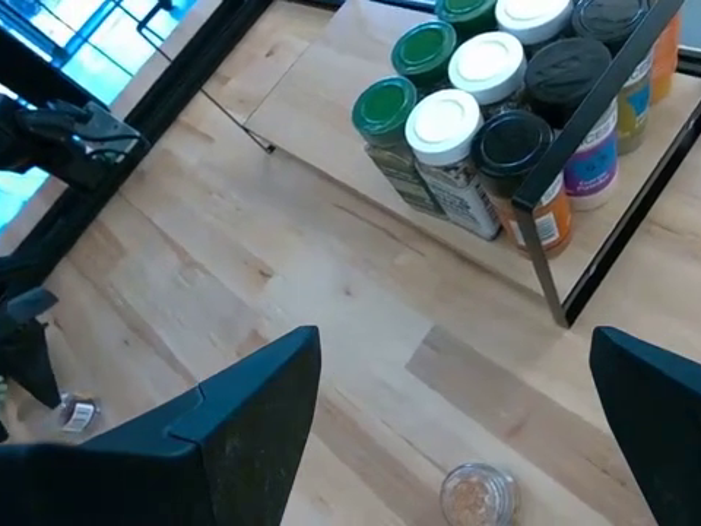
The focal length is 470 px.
The estimated width of the green-lidded jar at (422, 51) is 0.042 m.
In camera coordinates, the small spice jar at (487, 63) has a depth of 0.274 m.
The actual distance between the small spice jar at (487, 63) and the green-lidded jar at (422, 51) is close to 0.049 m.
